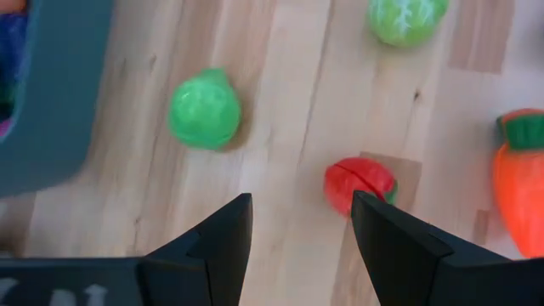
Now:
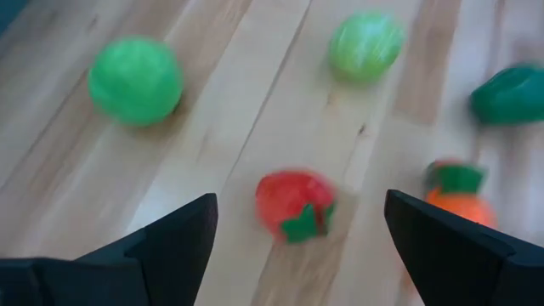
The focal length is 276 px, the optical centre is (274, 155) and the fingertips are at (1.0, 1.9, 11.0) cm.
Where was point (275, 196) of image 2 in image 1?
[341, 188]
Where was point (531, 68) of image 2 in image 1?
out of view
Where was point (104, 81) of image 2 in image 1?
[181, 125]
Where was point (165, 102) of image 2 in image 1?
[229, 125]
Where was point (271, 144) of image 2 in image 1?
[329, 132]
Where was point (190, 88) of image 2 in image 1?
[245, 101]
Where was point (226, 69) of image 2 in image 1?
[271, 71]
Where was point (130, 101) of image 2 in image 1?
[205, 136]
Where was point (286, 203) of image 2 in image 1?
[351, 194]
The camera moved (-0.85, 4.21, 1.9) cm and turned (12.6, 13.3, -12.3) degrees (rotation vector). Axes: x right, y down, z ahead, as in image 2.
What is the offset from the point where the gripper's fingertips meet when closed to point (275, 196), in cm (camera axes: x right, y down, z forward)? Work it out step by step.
In image 1: (341, 188)
Lens distortion: small
With the camera's turn undone = (341, 188) rotated by (-12.6, -13.3, 12.3) degrees = (262, 258)
Shift in y = 258 - 196 = 62 px
Pixels from centre = 258 - 155 = 103 px
Depth = (focal length * move down - pixels from centre * move ahead) / shift = (276 * 4.21 - 103 * 1.9) / 62 = (1161.96 - 195.7) / 62 = 966.26 / 62 = 15.6 cm
Right of the camera = (x - centre x) * depth / focal length = (275 - 274) * 15.6 / 276 = 0.1 cm
Down from the camera = (y - centre y) * depth / focal length = (196 - 155) * 15.6 / 276 = 2.3 cm
From the fingertips = (right, down, depth) - fingertips = (0.1, 2.3, 15.6) - (1.0, 1.9, 11.0) = (-0.9, 0.4, 4.6) cm
Between the fingers? no
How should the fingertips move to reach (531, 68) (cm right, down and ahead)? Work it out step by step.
In image 1: out of view, so can't triangulate
Estimated depth ≈ 20.6 cm
Right of the camera ≈ 19.4 cm
Down from the camera ≈ -6.6 cm
From the fingertips = (right, down, depth) - fingertips = (19.4, -6.6, 20.6) - (1.0, 1.9, 11.0) = (18.4, -8.5, 9.6) cm
Between the fingers? no
